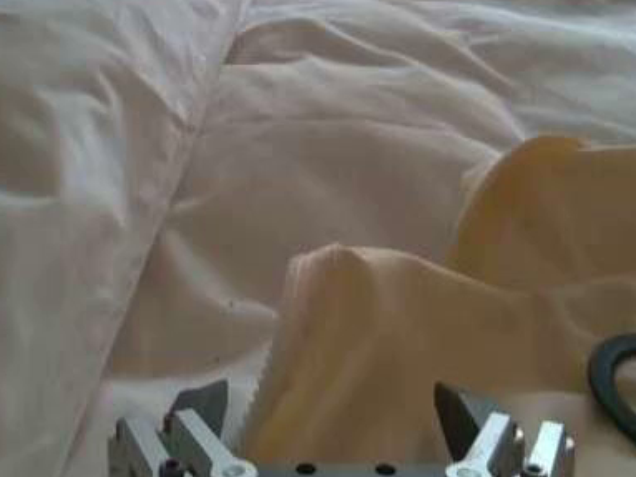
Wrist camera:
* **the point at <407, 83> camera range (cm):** 43.9
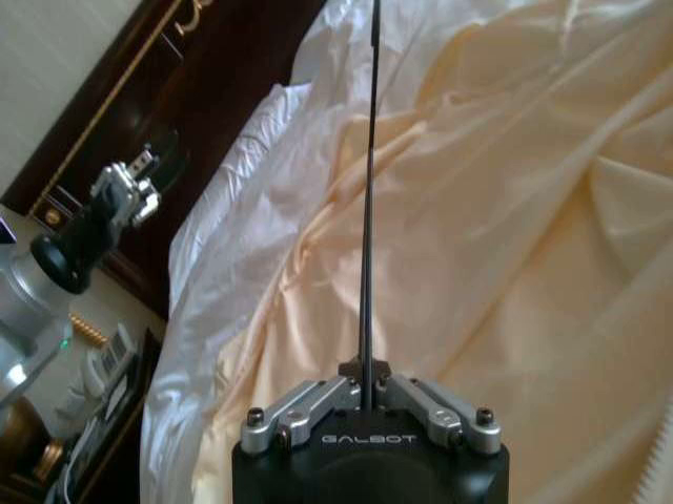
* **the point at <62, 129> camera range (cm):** 132.8
